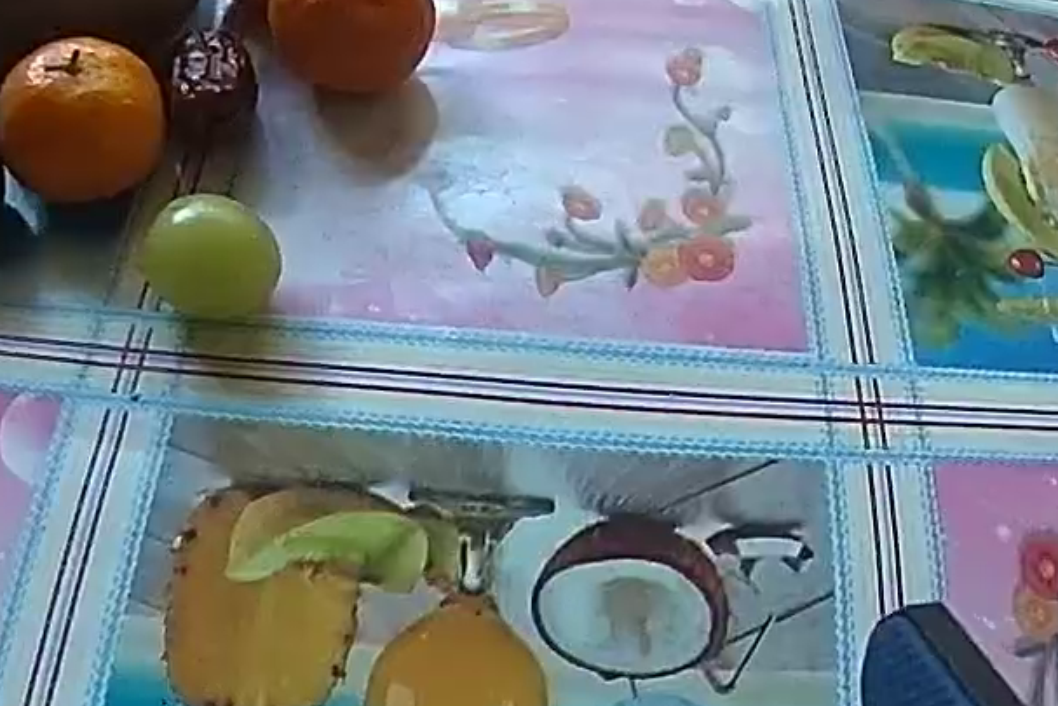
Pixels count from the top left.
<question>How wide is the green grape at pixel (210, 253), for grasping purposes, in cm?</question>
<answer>~2.6 cm</answer>
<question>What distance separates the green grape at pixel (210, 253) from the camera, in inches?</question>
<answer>~7.8 in</answer>
